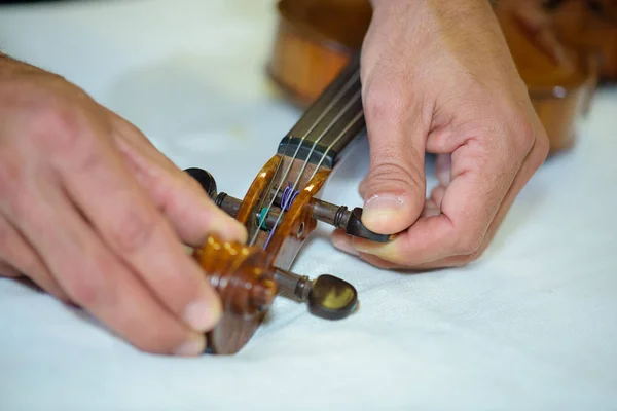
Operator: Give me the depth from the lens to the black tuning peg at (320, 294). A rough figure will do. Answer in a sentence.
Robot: The black tuning peg at (320, 294) sits about 21in away.
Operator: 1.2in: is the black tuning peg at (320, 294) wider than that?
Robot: No.
